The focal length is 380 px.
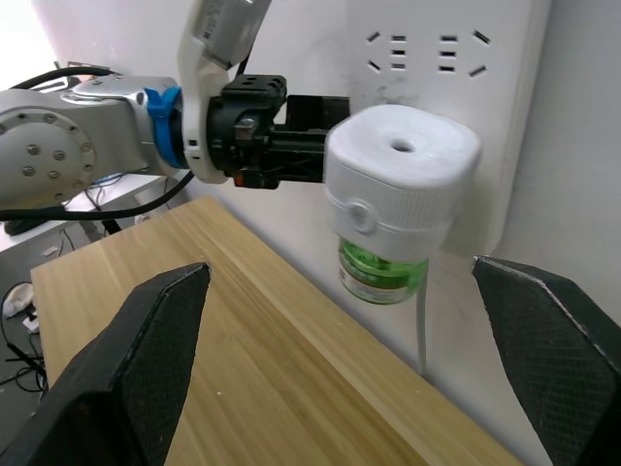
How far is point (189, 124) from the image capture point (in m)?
0.20

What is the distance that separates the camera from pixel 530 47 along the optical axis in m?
0.14

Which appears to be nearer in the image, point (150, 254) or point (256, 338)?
point (256, 338)

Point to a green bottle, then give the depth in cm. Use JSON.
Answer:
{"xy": [380, 276], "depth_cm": 17.6}

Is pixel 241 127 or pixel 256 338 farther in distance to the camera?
pixel 256 338

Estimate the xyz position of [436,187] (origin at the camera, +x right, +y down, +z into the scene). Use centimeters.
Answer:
(4.5, -1.6, 13.7)

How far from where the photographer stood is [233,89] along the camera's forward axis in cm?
20.8

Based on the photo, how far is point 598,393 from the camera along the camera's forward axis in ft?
0.20

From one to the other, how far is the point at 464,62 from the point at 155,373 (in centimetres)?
15.7

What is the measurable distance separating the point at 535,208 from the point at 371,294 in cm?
9.4

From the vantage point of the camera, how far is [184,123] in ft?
0.66

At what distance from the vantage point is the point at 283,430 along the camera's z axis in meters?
0.33

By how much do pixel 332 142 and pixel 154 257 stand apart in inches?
19.13

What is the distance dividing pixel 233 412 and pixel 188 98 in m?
0.28

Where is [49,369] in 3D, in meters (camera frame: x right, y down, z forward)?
(-0.301, 0.155, 0.421)

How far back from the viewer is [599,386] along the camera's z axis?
6.0 cm

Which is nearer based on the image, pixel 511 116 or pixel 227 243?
pixel 511 116

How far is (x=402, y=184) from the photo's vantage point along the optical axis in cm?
13.5
